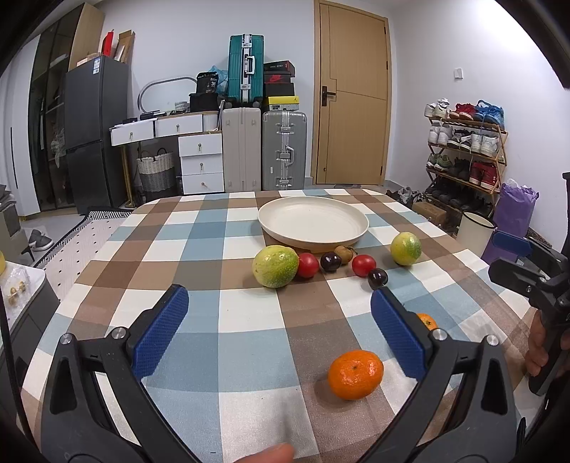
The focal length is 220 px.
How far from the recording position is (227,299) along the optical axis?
231mm

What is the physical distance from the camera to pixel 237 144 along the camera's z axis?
1563mm

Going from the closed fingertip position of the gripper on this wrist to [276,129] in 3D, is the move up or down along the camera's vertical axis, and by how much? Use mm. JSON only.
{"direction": "up", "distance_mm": 732}

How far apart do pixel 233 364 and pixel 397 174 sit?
261.5 cm

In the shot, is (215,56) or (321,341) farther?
(215,56)

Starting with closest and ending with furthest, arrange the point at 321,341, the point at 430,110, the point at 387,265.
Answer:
the point at 321,341, the point at 387,265, the point at 430,110

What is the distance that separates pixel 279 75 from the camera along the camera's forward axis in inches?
59.62

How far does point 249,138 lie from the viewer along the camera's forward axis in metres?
1.559

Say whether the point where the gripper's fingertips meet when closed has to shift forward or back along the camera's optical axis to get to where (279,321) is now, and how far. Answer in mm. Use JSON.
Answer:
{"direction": "forward", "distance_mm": 76}

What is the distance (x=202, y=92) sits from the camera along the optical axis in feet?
4.521

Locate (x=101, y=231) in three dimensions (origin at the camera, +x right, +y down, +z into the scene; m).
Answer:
(-1.330, 0.063, 1.247)

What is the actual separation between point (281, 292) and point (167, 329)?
178mm

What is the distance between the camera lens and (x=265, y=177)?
1.707 m

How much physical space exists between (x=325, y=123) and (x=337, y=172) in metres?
0.558

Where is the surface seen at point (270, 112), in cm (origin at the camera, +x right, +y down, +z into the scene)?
(-6.6, -82.7, 149.5)

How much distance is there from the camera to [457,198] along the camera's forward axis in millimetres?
1216

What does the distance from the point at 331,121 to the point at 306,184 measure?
0.734 meters

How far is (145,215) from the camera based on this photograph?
0.430m

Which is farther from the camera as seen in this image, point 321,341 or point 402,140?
point 402,140

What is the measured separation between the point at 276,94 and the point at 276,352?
1796 mm

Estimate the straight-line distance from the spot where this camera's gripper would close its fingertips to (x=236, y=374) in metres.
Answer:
0.099

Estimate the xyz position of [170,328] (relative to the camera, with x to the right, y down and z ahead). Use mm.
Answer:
(-49, 48, 81)

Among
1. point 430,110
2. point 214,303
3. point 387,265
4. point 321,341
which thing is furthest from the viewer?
point 430,110

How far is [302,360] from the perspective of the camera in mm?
163

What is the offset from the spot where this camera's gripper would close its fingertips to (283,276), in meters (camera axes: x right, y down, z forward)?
(0.005, 0.023, 0.100)

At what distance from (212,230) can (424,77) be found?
7.768 ft
